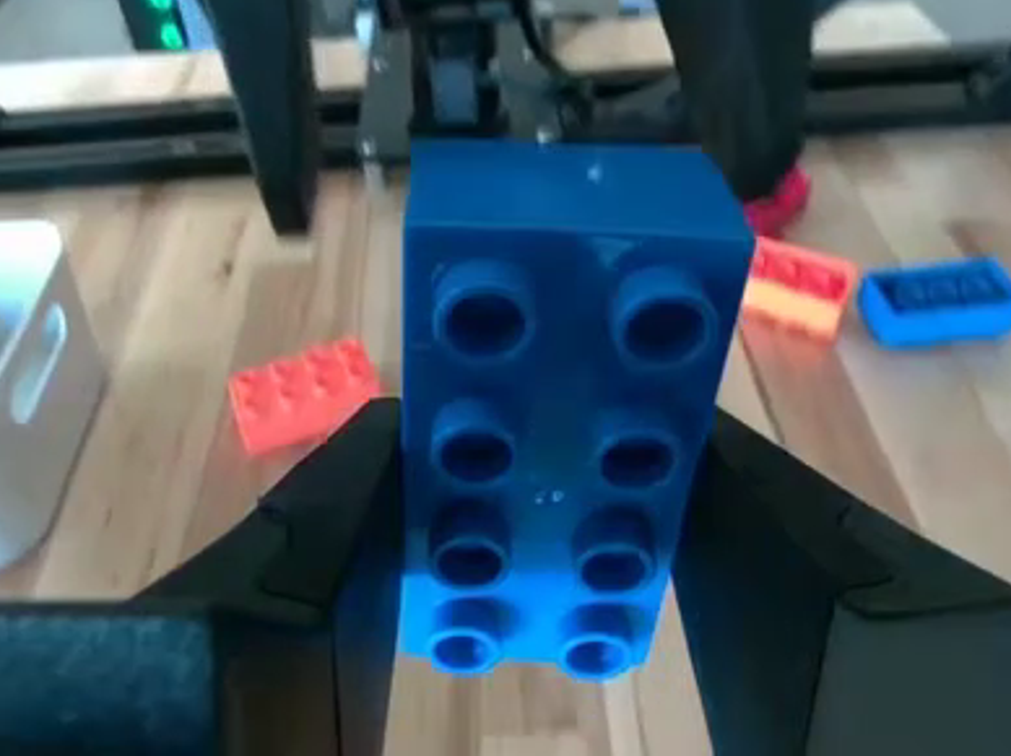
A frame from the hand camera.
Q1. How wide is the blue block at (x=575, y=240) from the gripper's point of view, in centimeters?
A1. 3.2 centimetres

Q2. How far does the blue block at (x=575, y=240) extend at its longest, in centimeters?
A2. 6.3 centimetres

